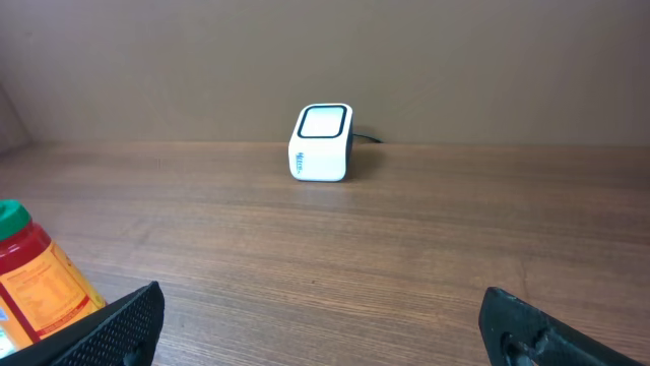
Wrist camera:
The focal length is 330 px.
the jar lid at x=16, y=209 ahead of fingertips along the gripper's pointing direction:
0.119 metres
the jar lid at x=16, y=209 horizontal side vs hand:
Left
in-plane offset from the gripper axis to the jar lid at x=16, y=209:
0.207 metres to the left, 0.038 metres down
